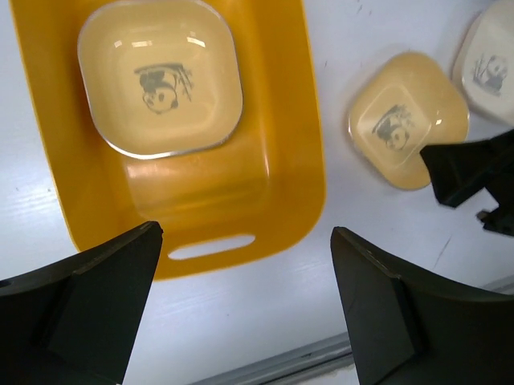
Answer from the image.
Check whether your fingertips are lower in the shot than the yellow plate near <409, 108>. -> Yes
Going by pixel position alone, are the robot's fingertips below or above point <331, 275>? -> Above
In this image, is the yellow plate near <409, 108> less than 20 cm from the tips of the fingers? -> No
